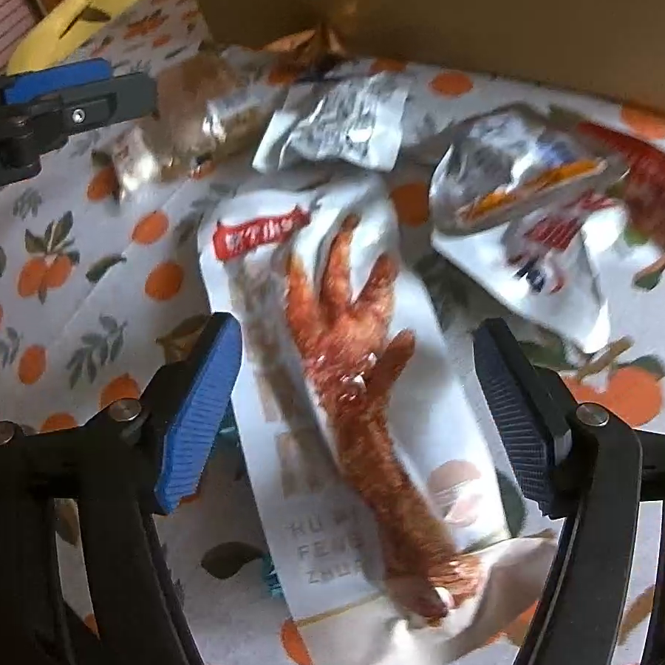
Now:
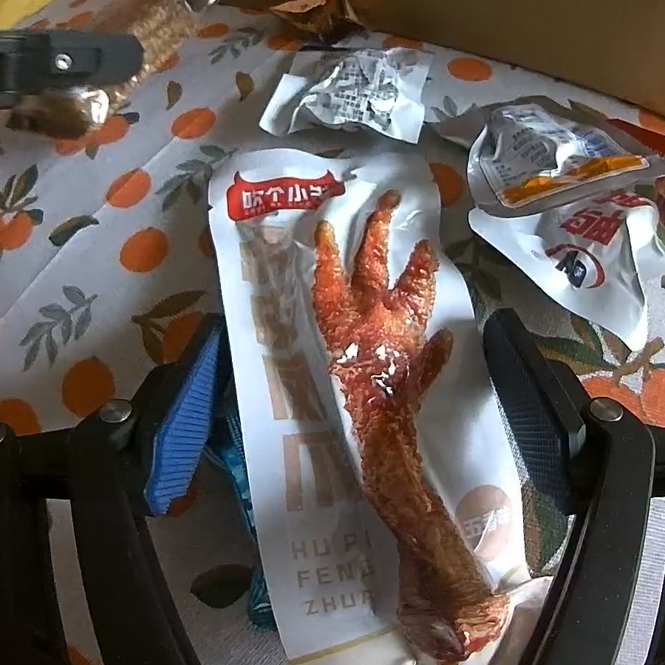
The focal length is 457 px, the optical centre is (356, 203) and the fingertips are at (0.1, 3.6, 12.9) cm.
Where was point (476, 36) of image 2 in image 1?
[456, 51]
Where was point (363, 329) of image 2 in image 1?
[331, 338]
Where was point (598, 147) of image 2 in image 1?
[560, 154]
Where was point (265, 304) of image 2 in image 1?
[253, 328]
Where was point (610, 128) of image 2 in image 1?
[578, 132]
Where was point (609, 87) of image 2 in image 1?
[590, 86]
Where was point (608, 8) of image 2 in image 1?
[573, 11]
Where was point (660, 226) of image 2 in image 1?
[628, 226]
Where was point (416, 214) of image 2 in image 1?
[379, 234]
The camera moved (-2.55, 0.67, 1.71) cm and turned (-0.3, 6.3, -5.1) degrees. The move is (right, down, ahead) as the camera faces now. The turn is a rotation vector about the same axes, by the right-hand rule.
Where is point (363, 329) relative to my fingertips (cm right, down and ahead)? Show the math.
Match in image 1: (331, 338)
Lens distortion: small
Corrected for the turn = (331, 338) rotated by (0.3, -6.3, 5.1) degrees = (268, 332)
Disparity in x = 268 - 363 = -95 px
Pixels from centre = 268 - 356 = -88 px
Depth = (focal length * move right - pixels from centre * move ahead) / disparity = (457 * (-2.55) - (-88) * 1.71) / (-95) = (-1165.35 - (-150.48)) / (-95) = -1014.87 / (-95) = 10.7 cm
Right of the camera = (x - centre x) * depth / focal length = (363 - 356) * 10.7 / 457 = 0.2 cm
Down from the camera = (y - centre y) * depth / focal length = (329 - 203) * 10.7 / 457 = 3.0 cm
Offset = (right, down, depth) - fingertips = (0.2, 3.0, 10.7) - (0.1, 3.6, 12.9) = (0.1, -0.6, -2.2) cm
Is that point where the fingertips would close? maybe
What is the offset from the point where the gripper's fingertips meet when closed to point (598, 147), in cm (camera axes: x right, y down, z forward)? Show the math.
Match in image 1: (560, 154)
Lens distortion: too large to triangulate
Depth by eye: about 13.5 cm
Right of the camera: about 8.0 cm
Down from the camera: about -1.9 cm
Offset = (right, down, depth) - fingertips = (8.0, -1.9, 13.5) - (0.1, 3.6, 12.9) = (7.9, -5.5, 0.6) cm
Is that point where the fingertips would close? no
